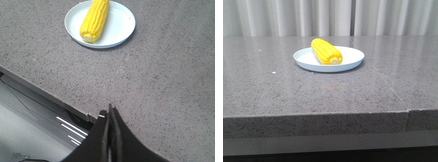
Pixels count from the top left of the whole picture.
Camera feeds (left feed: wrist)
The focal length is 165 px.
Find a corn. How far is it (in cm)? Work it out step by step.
Position in the image: (94, 21)
Opposite edges: (85, 16), (104, 23)
Span in the image = sqrt((104 - 85)**2 + (23 - 16)**2) = 20 px
Real span ~ 5.0 cm
Depth = focal length * real span / span in the image = 165 * 5.0 / 20 = 41.2 cm
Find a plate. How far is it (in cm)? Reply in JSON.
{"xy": [119, 28], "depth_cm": 44.9}
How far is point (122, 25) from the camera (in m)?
0.456
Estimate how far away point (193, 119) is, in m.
0.317
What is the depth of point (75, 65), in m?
0.377
